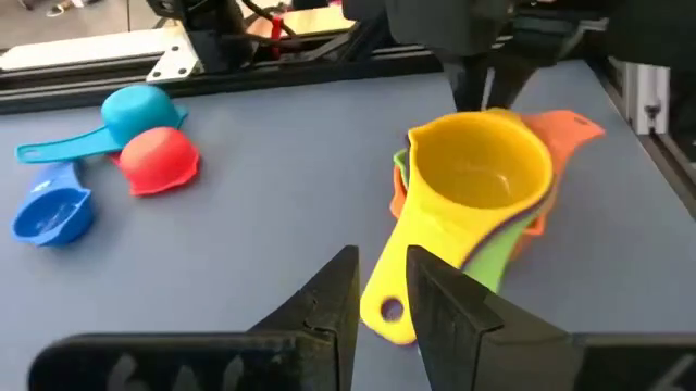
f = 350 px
Suppose the yellow cup near (480, 159) is centered in the frame; which way should the camera turn to center the red measuring cup near (158, 158) instead, left or right?
Answer:
left
A gripper sweeps horizontally across the image from the left edge to the right edge. Which does it pass first, the red measuring cup near (158, 158) or the yellow cup near (480, 159)?
Answer:
the red measuring cup
